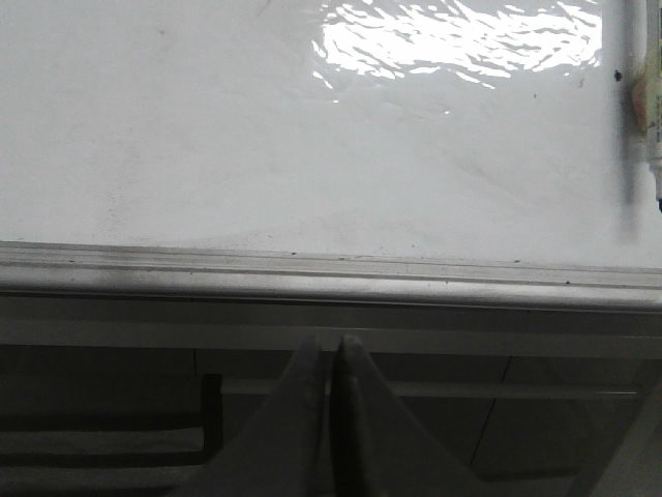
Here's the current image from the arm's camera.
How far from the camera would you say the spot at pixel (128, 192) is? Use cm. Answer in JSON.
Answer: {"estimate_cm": 23.9}
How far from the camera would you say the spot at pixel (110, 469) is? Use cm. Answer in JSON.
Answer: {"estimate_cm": 36.4}
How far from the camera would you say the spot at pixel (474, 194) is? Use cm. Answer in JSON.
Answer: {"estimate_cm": 25.7}
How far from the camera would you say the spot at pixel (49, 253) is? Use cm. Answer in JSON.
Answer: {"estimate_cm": 23.0}
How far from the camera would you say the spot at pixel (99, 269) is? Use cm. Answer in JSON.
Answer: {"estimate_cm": 22.9}
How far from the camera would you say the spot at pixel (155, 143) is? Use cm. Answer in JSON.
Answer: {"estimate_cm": 24.4}
